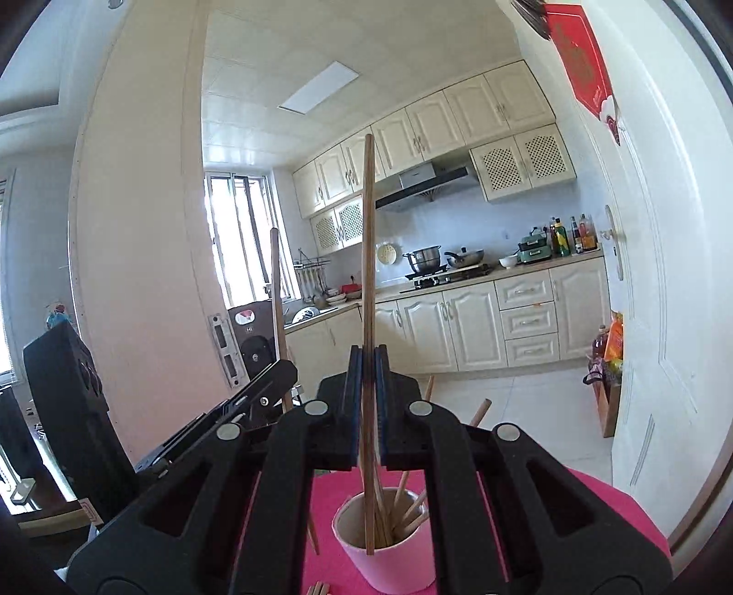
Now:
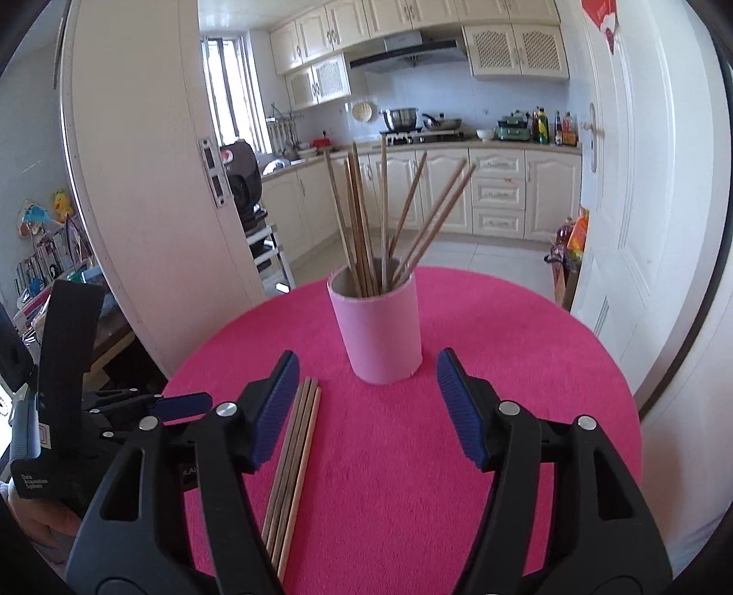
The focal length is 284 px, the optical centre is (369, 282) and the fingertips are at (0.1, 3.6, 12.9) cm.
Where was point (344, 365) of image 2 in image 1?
[359, 573]
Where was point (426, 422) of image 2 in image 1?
out of view
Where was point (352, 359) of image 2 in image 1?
[365, 575]
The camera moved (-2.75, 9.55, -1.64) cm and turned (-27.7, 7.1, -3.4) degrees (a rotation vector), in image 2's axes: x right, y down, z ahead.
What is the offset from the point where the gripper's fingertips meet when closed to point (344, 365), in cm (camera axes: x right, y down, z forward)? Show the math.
In image 1: (359, 573)
Lens distortion: too large to triangulate
Depth ~ 30.7 cm
Right of the camera ~ -2.7 cm
Down from the camera ~ 9.3 cm
Offset = (right, down, depth) - fingertips = (-2.7, 9.3, 30.7) - (0.1, 3.6, 12.9) = (-2.8, 5.7, 17.8) cm
Between the fingers? no
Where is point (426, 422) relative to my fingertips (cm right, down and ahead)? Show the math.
In image 1: out of view, so can't triangulate
Depth ~ 22.7 cm
Right of the camera ~ 5.1 cm
Down from the camera ~ 12.5 cm
Offset = (right, down, depth) - fingertips = (5.1, 12.5, 22.7) - (0.1, 3.6, 12.9) = (5.0, 8.9, 9.8) cm
Between the fingers? no
